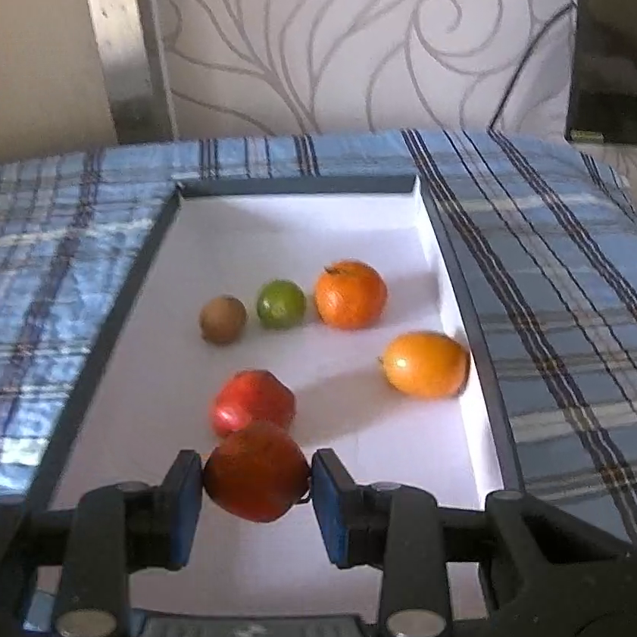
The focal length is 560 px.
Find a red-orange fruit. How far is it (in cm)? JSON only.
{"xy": [256, 470], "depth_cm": 12.9}
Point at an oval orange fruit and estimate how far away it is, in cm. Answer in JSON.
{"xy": [426, 362], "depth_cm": 23.8}
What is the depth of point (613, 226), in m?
0.358
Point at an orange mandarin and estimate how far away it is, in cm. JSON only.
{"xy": [348, 294], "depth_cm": 28.2}
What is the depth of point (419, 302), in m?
0.310
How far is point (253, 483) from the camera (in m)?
0.128
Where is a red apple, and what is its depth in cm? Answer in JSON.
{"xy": [254, 400], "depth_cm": 22.5}
